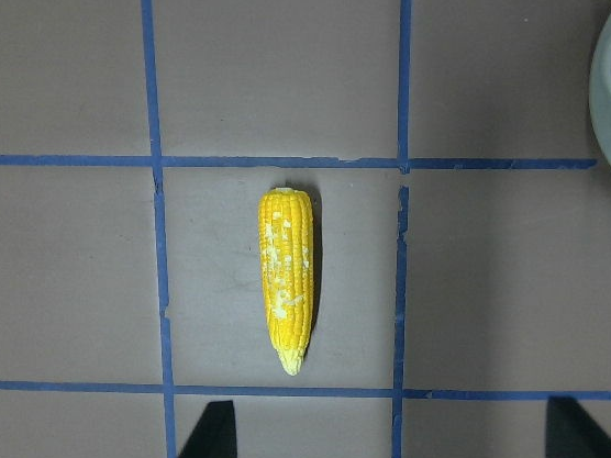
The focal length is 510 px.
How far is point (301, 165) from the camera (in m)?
0.495
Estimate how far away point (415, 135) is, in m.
0.488
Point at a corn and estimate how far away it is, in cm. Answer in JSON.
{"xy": [284, 207], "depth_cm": 46.6}
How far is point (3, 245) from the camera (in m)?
0.513
